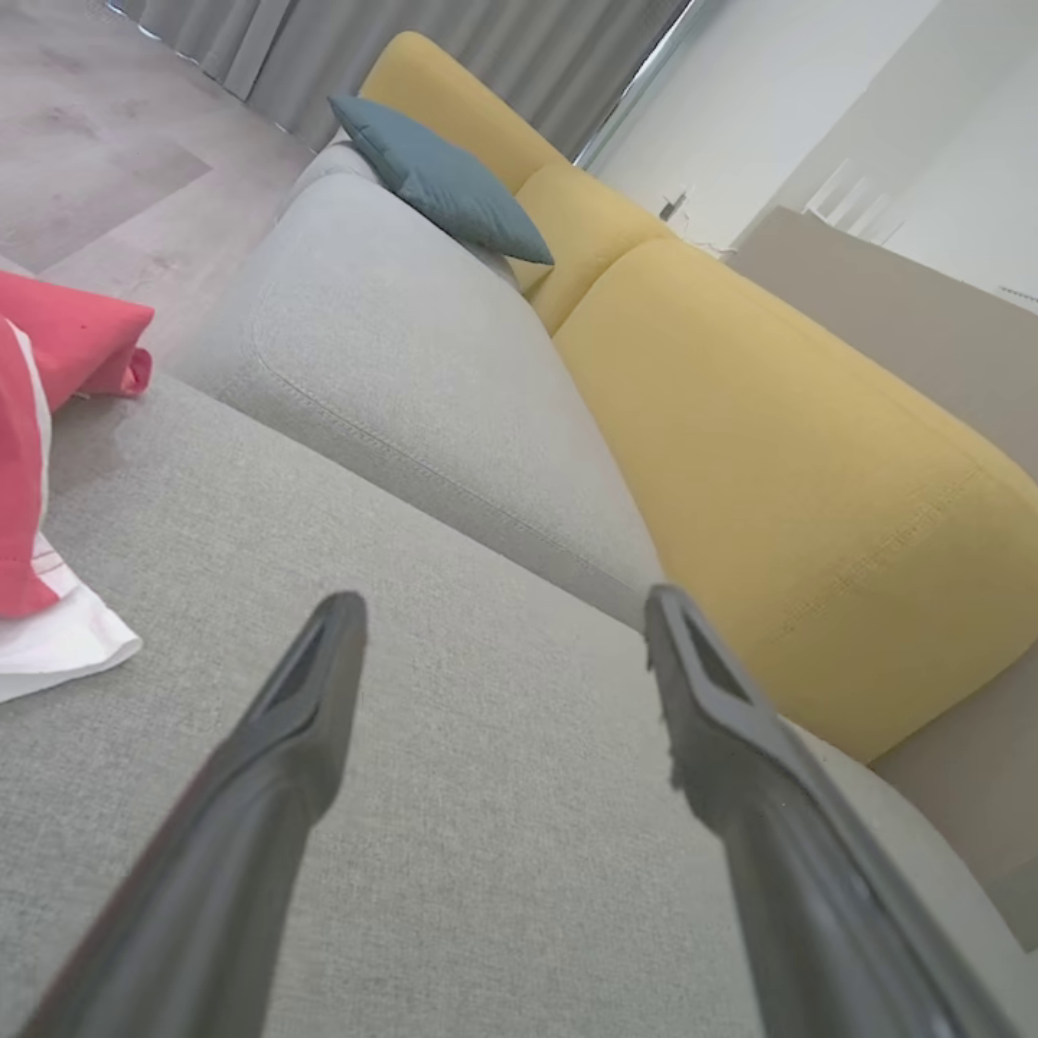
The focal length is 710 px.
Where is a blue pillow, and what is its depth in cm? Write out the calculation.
Position in the image: (433, 175)
Opposite edges: (332, 97), (550, 263)
Apparent size = √((550 − 332)² + (263 − 97)²) = 274 px
Real size ≈ 64.5 cm
Distance = focal length × real size ÷ apparent size = 710 × 64.5 ÷ 274 = 167.1 cm
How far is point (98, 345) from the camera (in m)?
0.275
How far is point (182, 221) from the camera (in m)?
1.611
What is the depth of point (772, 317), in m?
1.067
